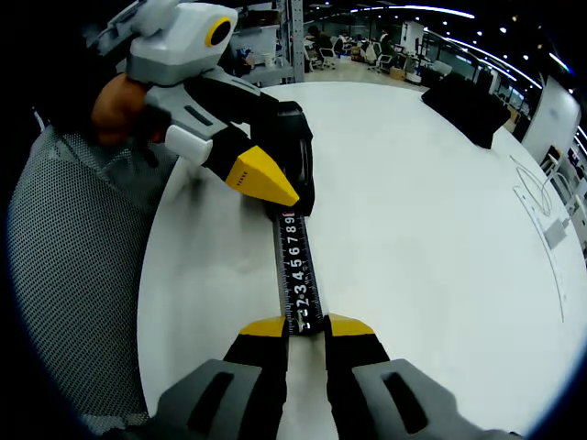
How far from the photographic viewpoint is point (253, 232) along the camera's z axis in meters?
0.167

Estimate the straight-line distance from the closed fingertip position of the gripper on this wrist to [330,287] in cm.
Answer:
2.7

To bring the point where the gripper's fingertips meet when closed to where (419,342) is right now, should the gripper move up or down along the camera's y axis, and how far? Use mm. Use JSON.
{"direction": "down", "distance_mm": 26}

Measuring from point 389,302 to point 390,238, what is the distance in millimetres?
57

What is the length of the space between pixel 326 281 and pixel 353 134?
21.4cm

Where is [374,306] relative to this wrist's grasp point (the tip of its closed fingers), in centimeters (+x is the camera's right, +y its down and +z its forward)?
(5.0, -0.2, 0.2)

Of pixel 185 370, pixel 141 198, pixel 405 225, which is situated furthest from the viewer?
pixel 141 198

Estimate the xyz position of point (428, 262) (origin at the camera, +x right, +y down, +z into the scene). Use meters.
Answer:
(0.111, 0.032, 0.142)

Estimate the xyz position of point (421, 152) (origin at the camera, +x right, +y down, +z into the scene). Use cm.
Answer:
(17.5, -10.6, 23.0)

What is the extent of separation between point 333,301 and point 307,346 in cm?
3.8

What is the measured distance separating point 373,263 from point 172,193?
0.779 feet

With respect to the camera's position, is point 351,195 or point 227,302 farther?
point 351,195

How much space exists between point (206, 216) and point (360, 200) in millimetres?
154

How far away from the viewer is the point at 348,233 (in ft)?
0.533

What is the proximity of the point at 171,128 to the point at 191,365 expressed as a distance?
0.550ft

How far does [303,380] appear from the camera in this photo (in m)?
0.100

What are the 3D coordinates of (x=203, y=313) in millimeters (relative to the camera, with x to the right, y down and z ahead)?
(-77, 68, 127)

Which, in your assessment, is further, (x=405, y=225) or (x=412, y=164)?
(x=412, y=164)

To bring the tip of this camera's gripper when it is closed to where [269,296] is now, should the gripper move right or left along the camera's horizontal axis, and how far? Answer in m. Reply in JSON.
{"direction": "left", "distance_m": 0.028}

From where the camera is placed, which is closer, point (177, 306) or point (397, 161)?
point (177, 306)

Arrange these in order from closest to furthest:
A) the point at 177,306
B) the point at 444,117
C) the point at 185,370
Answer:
the point at 185,370
the point at 177,306
the point at 444,117

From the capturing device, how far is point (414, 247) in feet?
0.495

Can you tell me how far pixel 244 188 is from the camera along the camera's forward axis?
0.405 feet

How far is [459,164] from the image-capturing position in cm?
22.0

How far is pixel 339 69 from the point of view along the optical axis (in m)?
3.195

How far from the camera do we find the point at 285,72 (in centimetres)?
74.9

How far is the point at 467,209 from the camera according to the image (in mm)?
172
